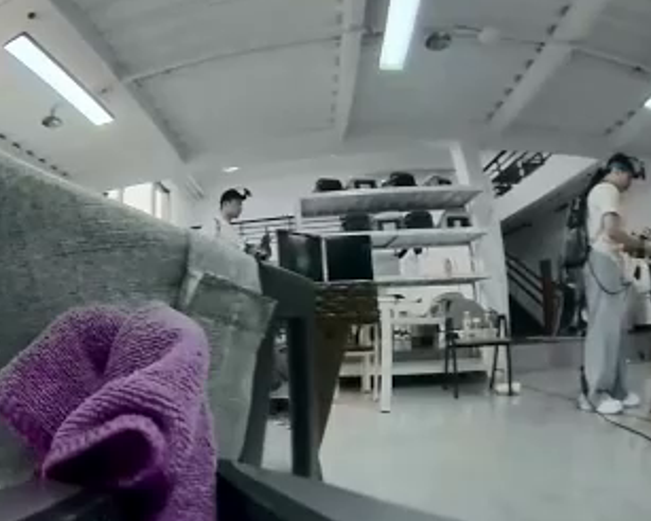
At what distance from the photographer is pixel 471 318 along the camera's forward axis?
2890 mm

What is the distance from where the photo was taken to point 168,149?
11.300ft

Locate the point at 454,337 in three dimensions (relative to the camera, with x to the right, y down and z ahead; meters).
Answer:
(1.127, 0.622, 2.852)

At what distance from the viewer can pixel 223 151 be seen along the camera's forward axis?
3.961m

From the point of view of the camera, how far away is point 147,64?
7.891ft

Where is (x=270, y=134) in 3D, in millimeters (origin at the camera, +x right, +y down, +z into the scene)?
(-608, -1589, 3989)

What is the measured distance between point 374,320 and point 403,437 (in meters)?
1.446

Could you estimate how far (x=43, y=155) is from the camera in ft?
9.943

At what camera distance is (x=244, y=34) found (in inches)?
96.25

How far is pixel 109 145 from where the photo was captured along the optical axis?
10.891 feet

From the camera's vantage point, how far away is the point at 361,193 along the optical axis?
337.5 centimetres

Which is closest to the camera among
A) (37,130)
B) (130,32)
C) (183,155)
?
(130,32)

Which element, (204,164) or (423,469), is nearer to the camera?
(423,469)

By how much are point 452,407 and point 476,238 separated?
1.934 meters

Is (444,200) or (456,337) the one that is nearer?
(456,337)

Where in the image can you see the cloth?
[134,466]

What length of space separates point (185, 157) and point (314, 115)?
169.8 centimetres

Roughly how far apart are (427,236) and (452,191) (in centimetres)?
54.3
